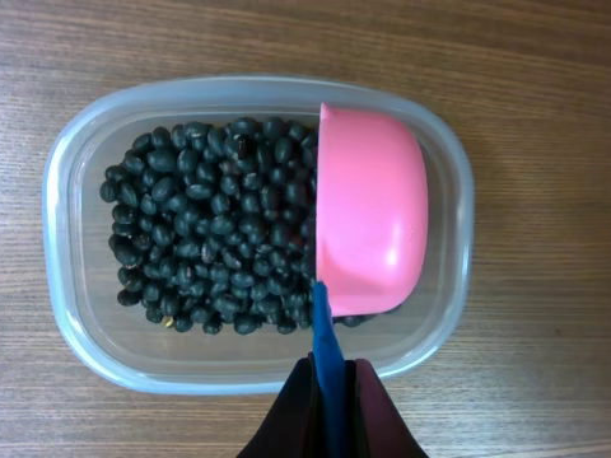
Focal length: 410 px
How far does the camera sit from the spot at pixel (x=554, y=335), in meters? ~0.26m
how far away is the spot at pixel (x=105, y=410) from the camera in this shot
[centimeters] ~24cm
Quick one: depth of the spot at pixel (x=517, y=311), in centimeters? ~25cm
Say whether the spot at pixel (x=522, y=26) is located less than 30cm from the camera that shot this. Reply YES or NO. YES
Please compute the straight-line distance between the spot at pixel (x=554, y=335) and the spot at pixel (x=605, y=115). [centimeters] ~14cm
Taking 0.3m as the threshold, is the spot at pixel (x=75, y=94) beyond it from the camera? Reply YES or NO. NO
